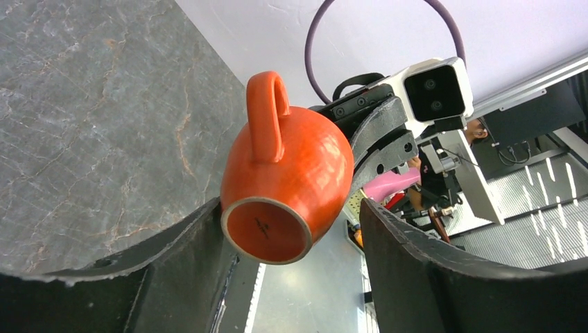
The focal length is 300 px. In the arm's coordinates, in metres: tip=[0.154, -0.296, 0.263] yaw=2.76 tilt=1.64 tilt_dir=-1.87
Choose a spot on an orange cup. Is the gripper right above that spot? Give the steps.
Orange cup: pixel (288, 170)
Going straight down, the gripper lands at: (62, 319)
Error right in the image ≈ -0.029 m, after correcting for the viewing angle (in raw pixels, the point is right of the landing spot)
Error up in the image ≈ -0.011 m, after correcting for the viewing angle (in raw pixels, the point is above the landing spot)
Image right, in the arm's axes = (cos(yaw), sin(yaw)) = (cos(2.76), sin(2.76)) = (-0.928, 0.372)
Image up, in the arm's axes = (-sin(yaw), cos(yaw)) = (-0.372, -0.928)
Move = error right * image right + error up * image up = -0.029 * (-0.928, 0.372) + (-0.011) * (-0.372, -0.928) = (0.031, -0.001) m
New position = tip + move = (0.154, -0.296) + (0.031, -0.001) = (0.185, -0.297) m
Length of the move = sqrt(0.031^2 + (-0.001)^2) = 0.031 m
Lined up (within 0.02 m)? 0.031 >= 0.02, so no
